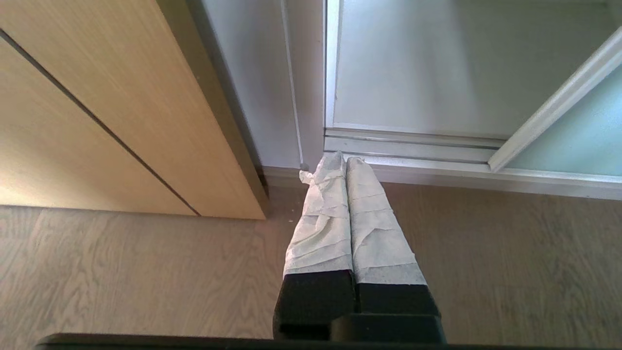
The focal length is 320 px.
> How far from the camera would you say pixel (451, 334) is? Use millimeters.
616 mm
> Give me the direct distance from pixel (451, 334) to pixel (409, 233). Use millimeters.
212 mm
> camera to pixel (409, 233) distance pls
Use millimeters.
708 mm
